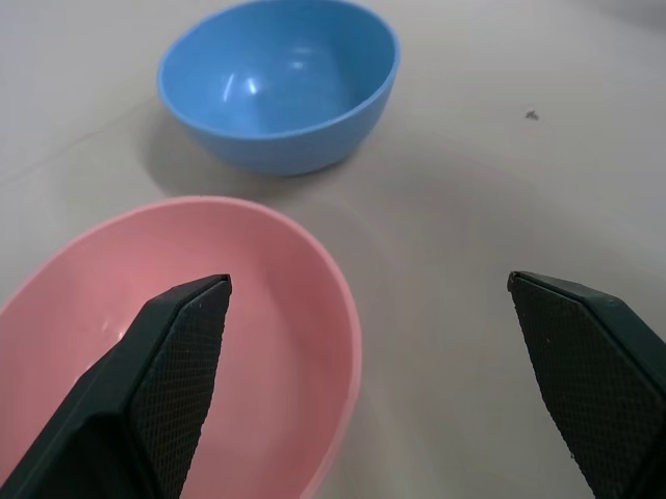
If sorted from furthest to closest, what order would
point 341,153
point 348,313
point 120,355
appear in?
point 341,153, point 348,313, point 120,355

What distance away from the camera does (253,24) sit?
0.262 meters

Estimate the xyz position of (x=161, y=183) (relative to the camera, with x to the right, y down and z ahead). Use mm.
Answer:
(-106, -42, 254)

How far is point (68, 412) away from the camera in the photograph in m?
0.057

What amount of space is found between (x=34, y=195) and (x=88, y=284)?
0.415ft

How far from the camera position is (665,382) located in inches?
2.29

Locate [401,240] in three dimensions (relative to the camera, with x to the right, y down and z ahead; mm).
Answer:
(35, -5, 212)

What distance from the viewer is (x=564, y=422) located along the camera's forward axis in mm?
80

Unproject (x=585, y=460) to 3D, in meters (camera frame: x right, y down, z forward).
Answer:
(0.046, 0.038, 0.073)

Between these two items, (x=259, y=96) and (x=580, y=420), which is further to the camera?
(x=259, y=96)

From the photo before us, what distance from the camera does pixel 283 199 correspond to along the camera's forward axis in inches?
9.24

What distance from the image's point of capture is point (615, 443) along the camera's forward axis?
0.217 feet

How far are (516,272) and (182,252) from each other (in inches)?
5.90

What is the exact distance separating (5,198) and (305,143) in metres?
0.209

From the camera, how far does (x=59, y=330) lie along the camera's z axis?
17.5cm

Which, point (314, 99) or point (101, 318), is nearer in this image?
point (101, 318)

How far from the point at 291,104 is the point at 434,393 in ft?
0.660

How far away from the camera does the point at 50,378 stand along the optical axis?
0.554 feet

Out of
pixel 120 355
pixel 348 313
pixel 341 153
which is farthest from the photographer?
pixel 341 153

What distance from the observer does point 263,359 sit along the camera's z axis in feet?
0.598

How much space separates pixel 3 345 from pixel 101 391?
13.9 cm

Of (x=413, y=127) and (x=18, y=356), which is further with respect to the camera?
(x=413, y=127)

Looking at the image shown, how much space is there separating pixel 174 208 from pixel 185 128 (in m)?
0.054
